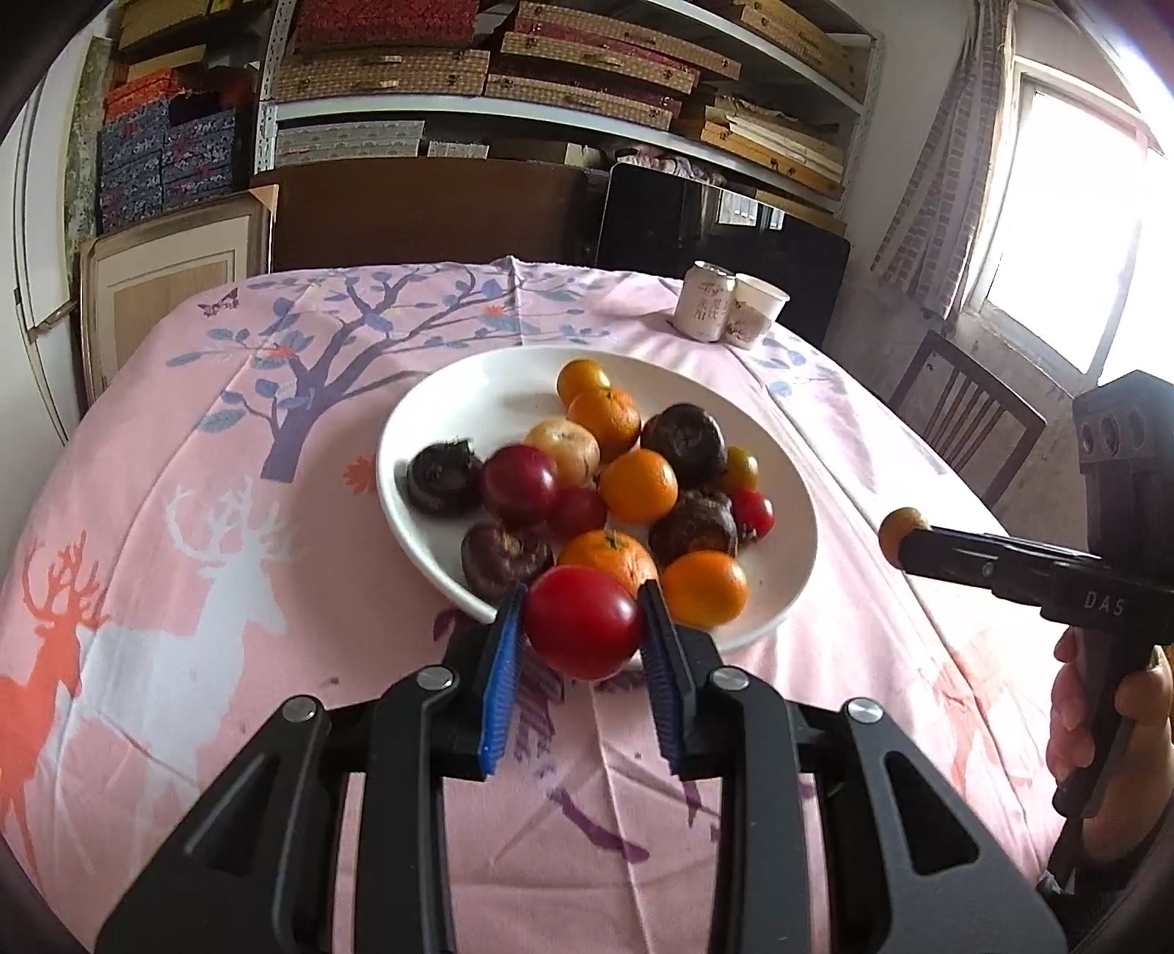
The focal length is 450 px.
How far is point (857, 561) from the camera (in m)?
0.273
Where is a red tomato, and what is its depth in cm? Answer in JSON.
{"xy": [580, 621], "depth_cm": 10.4}
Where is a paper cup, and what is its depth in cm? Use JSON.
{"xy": [760, 303], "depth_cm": 49.1}
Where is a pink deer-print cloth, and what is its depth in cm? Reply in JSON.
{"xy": [210, 564], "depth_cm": 17.1}
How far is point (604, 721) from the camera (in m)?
0.170
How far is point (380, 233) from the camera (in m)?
0.937
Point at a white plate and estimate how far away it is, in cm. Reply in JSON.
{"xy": [495, 395], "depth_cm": 30.7}
